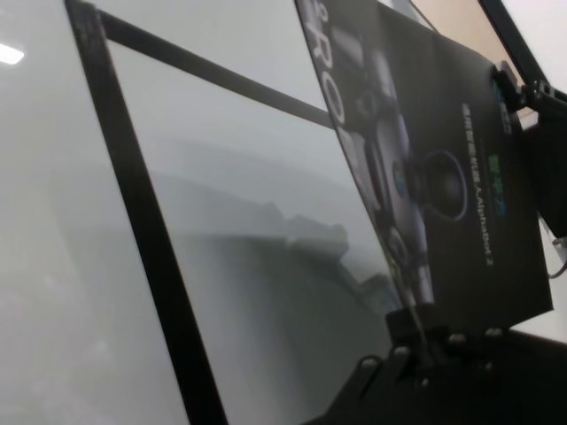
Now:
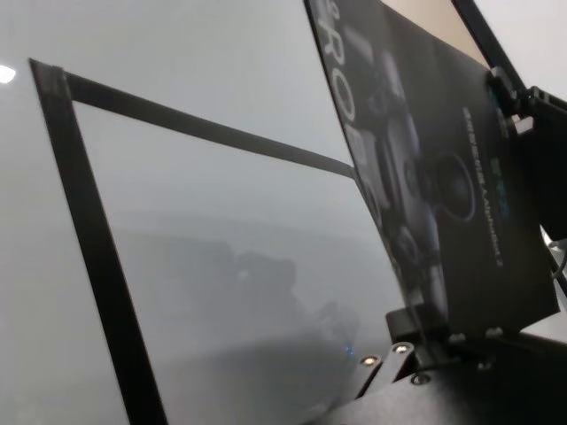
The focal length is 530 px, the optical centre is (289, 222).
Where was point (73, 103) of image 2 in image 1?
[108, 41]
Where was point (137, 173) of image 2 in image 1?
[172, 119]
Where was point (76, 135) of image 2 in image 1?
[111, 74]
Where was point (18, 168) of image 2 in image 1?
[54, 100]
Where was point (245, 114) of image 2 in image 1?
[274, 73]
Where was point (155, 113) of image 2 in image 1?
[187, 61]
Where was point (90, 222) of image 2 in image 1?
[128, 162]
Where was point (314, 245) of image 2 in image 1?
[344, 210]
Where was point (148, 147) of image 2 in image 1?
[181, 94]
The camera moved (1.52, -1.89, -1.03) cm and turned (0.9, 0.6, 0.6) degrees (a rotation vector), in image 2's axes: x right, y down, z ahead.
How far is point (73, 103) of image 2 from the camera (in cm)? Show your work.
Match in image 1: (108, 41)
Lens distortion: small
With the camera's turn undone = (108, 41) rotated by (-0.9, -0.6, -0.6) degrees = (101, 52)
Disparity in y = 52 − 103 = -51 px
Pixels from centre = 52 − 222 = -170 px
Depth = (focal length × move down − pixels from centre × move ahead) ÷ disparity = (530 × (-1.89) − (-170) × (-1.03)) ÷ (-51) = (-1001.7 − 175.1) ÷ (-51) = -1176.8 ÷ (-51) = 23.1 cm
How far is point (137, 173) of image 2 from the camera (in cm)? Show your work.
Match in image 1: (172, 119)
Lens distortion: small
With the camera's turn undone = (172, 119) rotated by (-0.9, -0.6, -0.6) degrees = (165, 129)
Disparity in y = 129 − 173 = -44 px
Pixels from centre = 129 − 222 = -93 px
Depth = (focal length × move down − pixels from centre × move ahead) ÷ disparity = (530 × (-1.89) − (-93) × (-1.03)) ÷ (-44) = (-1001.7 − 95.79) ÷ (-44) = -1097.49 ÷ (-44) = 24.9 cm
